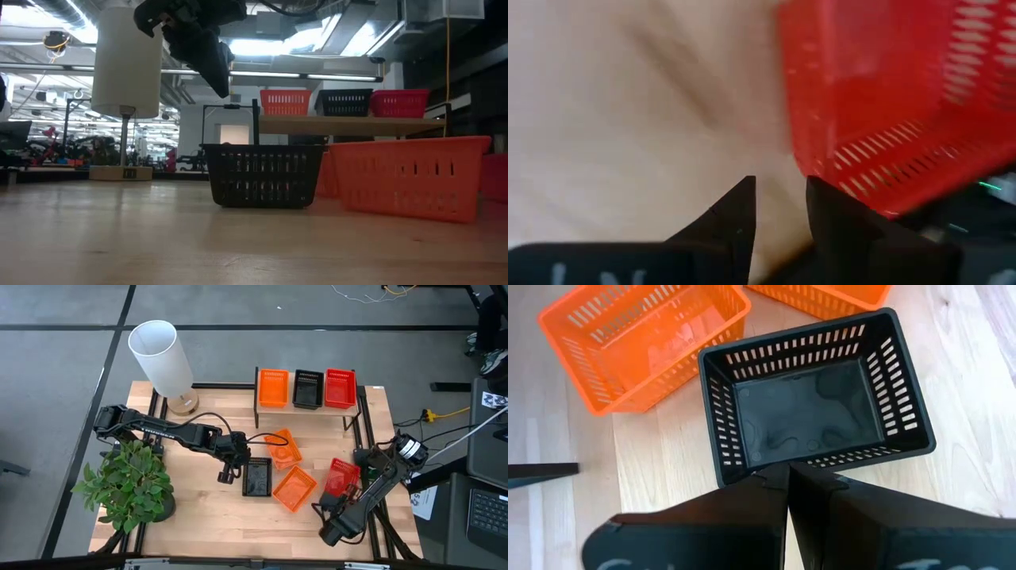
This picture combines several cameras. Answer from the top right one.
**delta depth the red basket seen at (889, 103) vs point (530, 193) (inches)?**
1.7 inches

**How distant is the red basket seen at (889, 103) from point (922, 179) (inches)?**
2.0 inches

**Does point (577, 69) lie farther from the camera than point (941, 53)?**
No

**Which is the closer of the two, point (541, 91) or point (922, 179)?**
Point (541, 91)

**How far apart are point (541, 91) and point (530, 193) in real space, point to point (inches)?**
1.9 inches

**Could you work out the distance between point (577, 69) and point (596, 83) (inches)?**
0.3 inches

